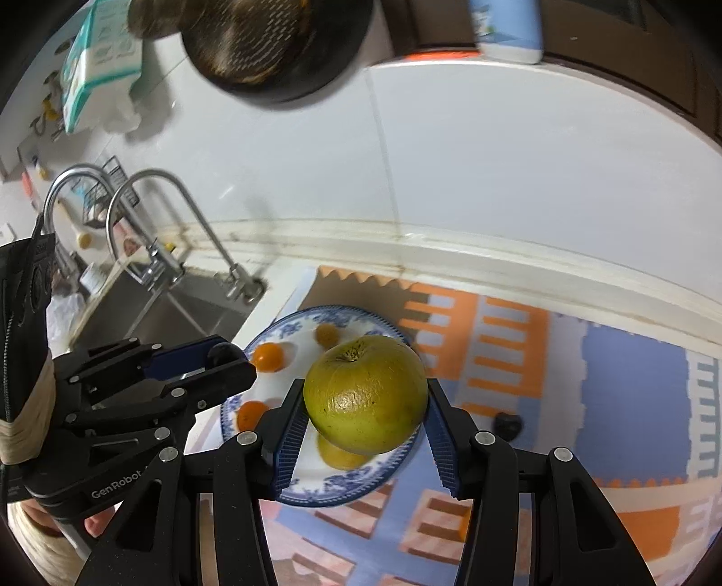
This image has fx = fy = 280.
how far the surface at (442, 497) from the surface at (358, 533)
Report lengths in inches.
Roughly 3.0 in.
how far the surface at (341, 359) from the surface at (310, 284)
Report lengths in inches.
Roughly 10.8 in.
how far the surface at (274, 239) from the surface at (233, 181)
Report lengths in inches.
Roughly 4.5 in.
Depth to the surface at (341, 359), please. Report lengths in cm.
Roughly 10.6 cm.
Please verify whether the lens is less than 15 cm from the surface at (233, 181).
No.
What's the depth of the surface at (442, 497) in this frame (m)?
Roughly 0.185 m.
